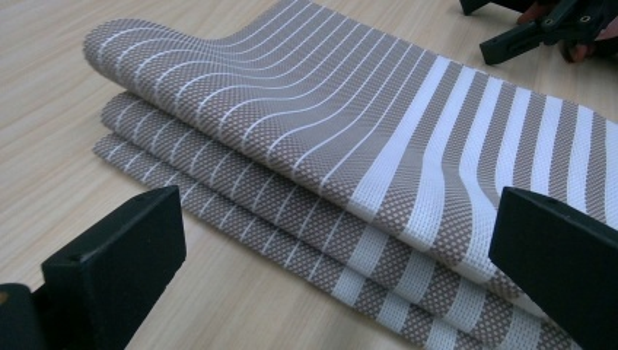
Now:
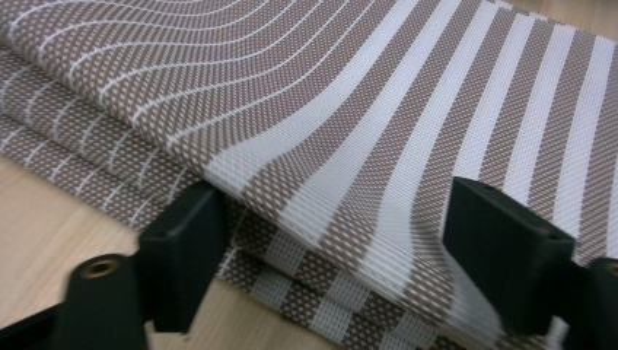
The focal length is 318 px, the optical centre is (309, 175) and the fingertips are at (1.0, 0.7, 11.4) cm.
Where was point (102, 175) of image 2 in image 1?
[220, 201]
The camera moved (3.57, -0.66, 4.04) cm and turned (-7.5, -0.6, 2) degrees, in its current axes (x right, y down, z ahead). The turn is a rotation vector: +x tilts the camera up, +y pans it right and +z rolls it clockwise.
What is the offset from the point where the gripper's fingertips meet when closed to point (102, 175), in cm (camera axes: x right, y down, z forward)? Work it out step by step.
Match in image 1: (220, 201)
Lens distortion: small
Corrected for the turn = (220, 201) rotated by (7.5, 0.6, -2) degrees = (224, 162)
Parallax in x = 224 - 102 = 122 px
Pixels from centre = 224 - 309 = -85 px
Depth = (focal length * move right - pixels from centre * move ahead) / parallax = (318 * 3.57 - (-85) * 4.04) / 122 = (1135.26 - (-343.4)) / 122 = 1478.66 / 122 = 12.1 cm
Right of the camera = (x - centre x) * depth / focal length = (102 - 309) * 12.1 / 318 = -7.9 cm
Down from the camera = (y - centre y) * depth / focal length = (175 - 175) * 12.1 / 318 = 0.0 cm
Offset = (right, down, depth) - fingertips = (-7.9, 0.0, 12.1) - (1.0, 0.7, 11.4) = (-8.9, -0.7, 0.7) cm
Would closing now pinch that exact spot? no
